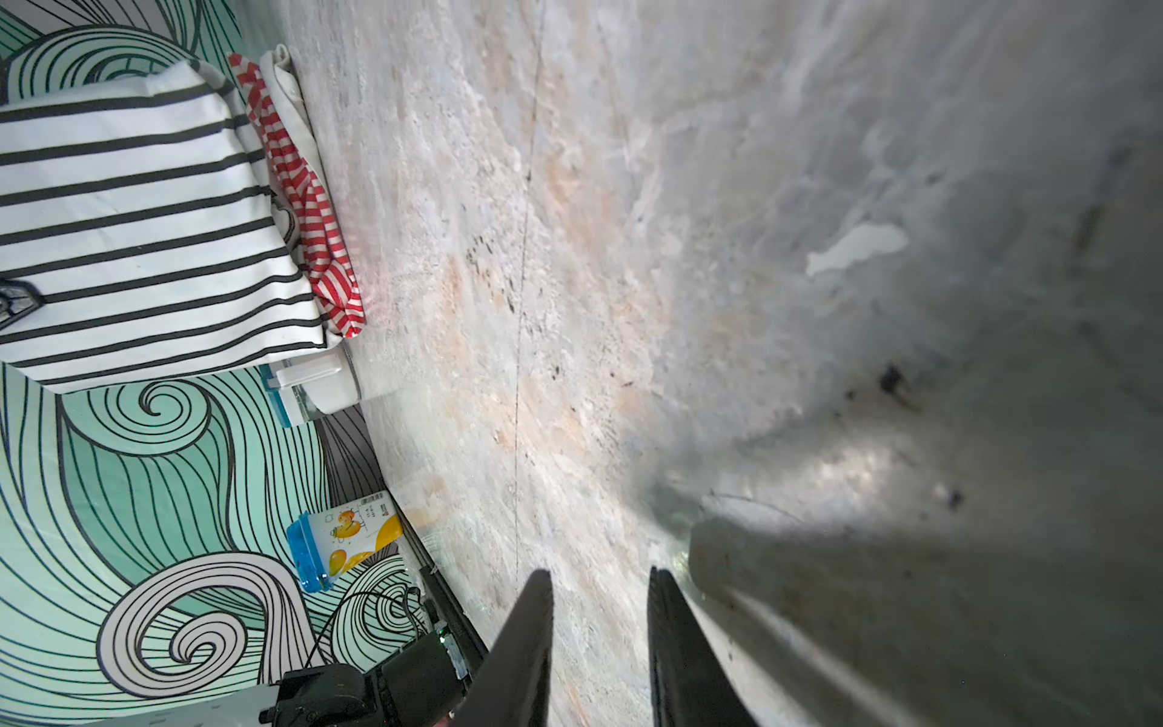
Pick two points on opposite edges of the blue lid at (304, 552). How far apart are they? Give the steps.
True size ≈ 8.4 cm
Edges: (294, 522), (318, 591)
Apparent size = √((318 - 294)² + (591 - 522)²) = 73 px
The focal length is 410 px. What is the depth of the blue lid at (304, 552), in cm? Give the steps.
Distance from the camera = focal length × true size / apparent size = 410 × 8.4 / 73 = 47.2 cm
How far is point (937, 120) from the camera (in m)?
0.041
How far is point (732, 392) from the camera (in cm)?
7.0
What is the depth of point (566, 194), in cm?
9.0
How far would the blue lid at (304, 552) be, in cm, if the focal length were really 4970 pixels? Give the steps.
Distance from the camera = focal length × true size / apparent size = 4970 × 8.4 / 73 = 571.9 cm
